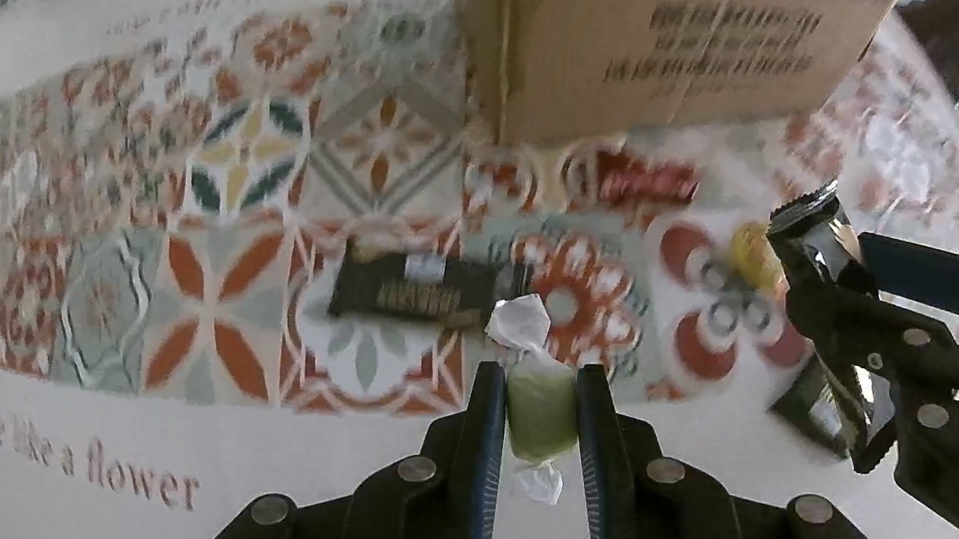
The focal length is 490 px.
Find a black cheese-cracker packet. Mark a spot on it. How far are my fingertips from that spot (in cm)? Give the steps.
Where the fingertips would meet: at (539, 383), depth ~ 13.1 cm
Black cheese-cracker packet: at (433, 286), depth ~ 21.5 cm
Forward = object depth - fingertip depth = 21.5 - 13.1 = 8.4 cm
Right of the fingertips ~ -4.8 cm
Down from the fingertips ~ -2.1 cm
Total distance = sqrt(forward**2 + right**2 + down**2) = sqrt(8.4**2 + (-4.8)**2 + (-2.1)**2) = 9.9 cm
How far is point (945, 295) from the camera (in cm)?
11.4
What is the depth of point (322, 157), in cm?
25.3
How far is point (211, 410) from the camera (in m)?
0.19
